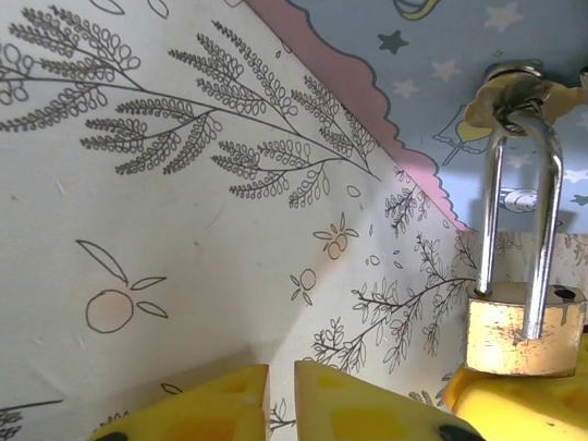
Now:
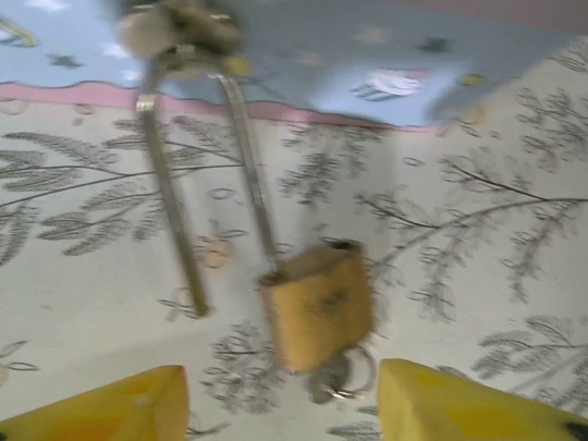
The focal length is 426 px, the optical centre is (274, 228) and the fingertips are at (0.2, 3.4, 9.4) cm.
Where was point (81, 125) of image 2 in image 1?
[278, 59]
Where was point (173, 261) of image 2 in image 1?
[310, 240]
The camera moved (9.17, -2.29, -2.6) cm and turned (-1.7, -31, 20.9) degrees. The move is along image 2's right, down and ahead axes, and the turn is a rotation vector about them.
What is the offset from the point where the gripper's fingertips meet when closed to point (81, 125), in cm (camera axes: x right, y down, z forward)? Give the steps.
Match in image 1: (278, 59)
Lens distortion: small
Without the rotation = (278, 59) rotated by (1.7, 31, -20.9) degrees = (452, -12)
Disparity in x = 452 − 81 = 371 px
Pixels from centre = 452 − 274 = 178 px
Depth = (focal length × move right − pixels from centre × move ahead) ÷ disparity = (426 × 9.17 − 178 × (-2.6)) ÷ 371 = (3906.42 − (-462.8)) ÷ 371 = 4369.22 ÷ 371 = 11.8 cm
Right of the camera = (x − centre x) × depth ÷ focal length = (81 − 274) × 11.8 ÷ 426 = -5.3 cm
Down from the camera = (y − centre y) × depth ÷ focal length = (125 − 228) × 11.8 ÷ 426 = -2.9 cm
From the fingertips = (right, down, depth) − fingertips = (-5.3, -2.9, 11.8) − (0.2, 3.4, 9.4) = (-5.5, -6.3, 2.4) cm
Between the fingers? no
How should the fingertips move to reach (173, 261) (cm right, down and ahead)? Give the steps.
Match in image 1: (310, 240)
Lens distortion: small
Without the rotation = (310, 240) rotated by (1.7, 31, -20.9) degrees = (575, 163)
Disparity in x = 575 − 173 = 402 px
Pixels from centre = 575 − 274 = 301 px
Depth = (focal length × move right − pixels from centre × move ahead) ÷ disparity = (426 × 9.17 − 301 × (-2.6)) ÷ 402 = (3906.42 − (-782.6)) ÷ 402 = 4689.02 ÷ 402 = 11.7 cm
Right of the camera = (x − centre x) × depth ÷ focal length = (173 − 274) × 11.7 ÷ 426 = -2.8 cm
Down from the camera = (y − centre y) × depth ÷ focal length = (261 − 228) × 11.7 ÷ 426 = 0.9 cm
From the fingertips = (right, down, depth) − fingertips = (-2.8, 0.9, 11.7) − (0.2, 3.4, 9.4) = (-3.0, -2.5, 2.3) cm
Between the fingers? no
